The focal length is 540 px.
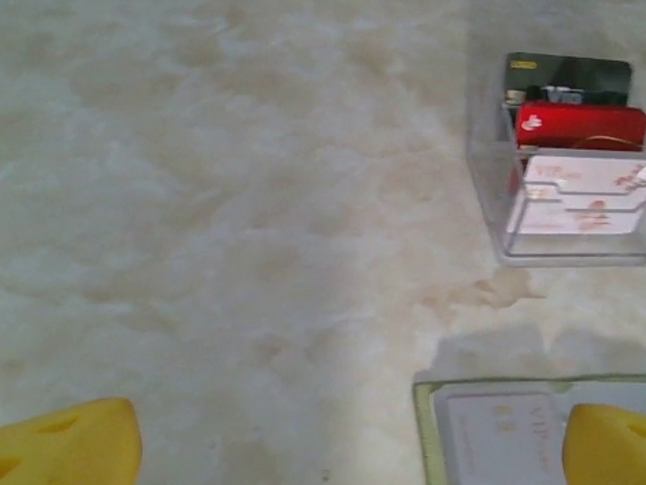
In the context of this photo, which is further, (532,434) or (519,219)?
(519,219)

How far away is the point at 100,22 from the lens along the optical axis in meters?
0.410

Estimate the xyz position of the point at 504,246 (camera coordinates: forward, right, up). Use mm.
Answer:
(332, 113, -3)

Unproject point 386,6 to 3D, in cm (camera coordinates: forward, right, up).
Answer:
(47.4, 5.6, 21.1)

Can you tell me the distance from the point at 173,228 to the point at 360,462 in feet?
0.538

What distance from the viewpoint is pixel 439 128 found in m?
0.394

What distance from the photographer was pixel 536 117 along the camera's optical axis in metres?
0.323

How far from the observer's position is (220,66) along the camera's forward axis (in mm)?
399

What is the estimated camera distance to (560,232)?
1.073 ft

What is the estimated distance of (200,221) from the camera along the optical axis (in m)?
0.321

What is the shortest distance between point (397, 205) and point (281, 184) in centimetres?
7.5

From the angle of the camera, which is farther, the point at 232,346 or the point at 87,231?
the point at 87,231

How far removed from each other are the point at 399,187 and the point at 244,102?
0.126 metres

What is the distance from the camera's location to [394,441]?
0.264 metres

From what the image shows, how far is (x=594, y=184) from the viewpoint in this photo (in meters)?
0.321

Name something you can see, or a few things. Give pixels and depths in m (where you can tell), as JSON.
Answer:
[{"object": "clear tray", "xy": [493, 194]}, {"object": "card holder", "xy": [428, 447], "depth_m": 0.263}]

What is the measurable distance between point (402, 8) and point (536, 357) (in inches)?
12.95

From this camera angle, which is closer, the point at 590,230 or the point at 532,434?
the point at 532,434
